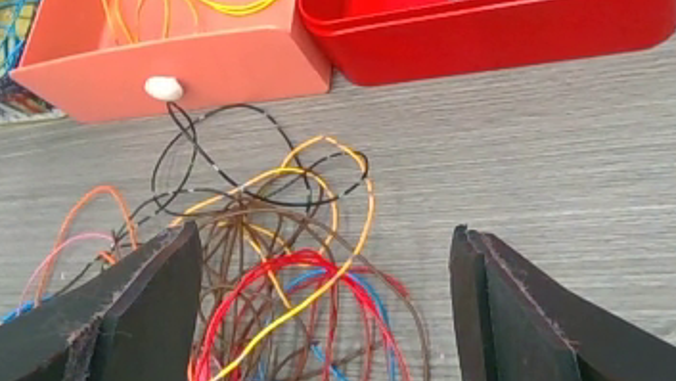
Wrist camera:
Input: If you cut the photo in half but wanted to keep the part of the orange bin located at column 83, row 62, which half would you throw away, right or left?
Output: right
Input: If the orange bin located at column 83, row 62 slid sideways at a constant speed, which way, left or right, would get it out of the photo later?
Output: right
